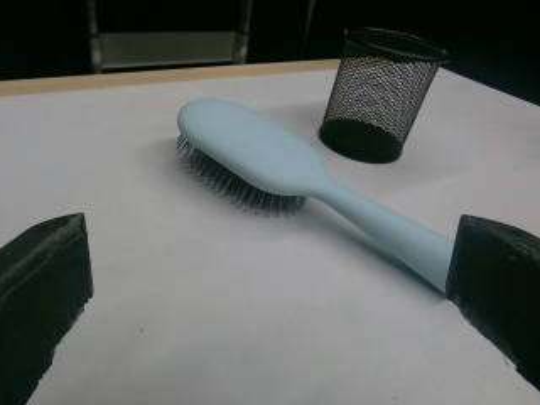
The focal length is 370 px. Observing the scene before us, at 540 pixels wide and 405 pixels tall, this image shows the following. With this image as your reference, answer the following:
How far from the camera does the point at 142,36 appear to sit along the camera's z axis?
5.330 feet

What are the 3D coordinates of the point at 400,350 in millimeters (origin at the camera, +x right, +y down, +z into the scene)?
(68, 77, 197)

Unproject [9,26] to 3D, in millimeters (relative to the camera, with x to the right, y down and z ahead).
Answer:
(-910, -617, 1191)

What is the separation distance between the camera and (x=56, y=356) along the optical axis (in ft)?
0.503

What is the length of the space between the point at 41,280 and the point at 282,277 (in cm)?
16.5

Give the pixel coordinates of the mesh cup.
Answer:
(382, 93)

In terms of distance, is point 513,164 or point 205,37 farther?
point 205,37

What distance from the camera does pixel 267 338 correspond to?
0.185 meters

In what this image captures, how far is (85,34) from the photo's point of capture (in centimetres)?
144.8

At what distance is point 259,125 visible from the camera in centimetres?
27.6

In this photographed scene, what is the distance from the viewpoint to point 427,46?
0.342m

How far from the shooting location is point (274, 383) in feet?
0.550

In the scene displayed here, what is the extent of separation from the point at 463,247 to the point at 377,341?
128 millimetres

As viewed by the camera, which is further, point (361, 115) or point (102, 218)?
point (361, 115)

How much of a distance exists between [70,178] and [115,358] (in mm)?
148

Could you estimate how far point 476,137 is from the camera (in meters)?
0.454

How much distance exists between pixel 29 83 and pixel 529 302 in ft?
1.624

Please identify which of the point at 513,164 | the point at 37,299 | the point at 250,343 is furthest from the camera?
the point at 513,164

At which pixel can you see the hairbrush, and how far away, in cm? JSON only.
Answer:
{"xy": [284, 169], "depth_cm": 24.5}
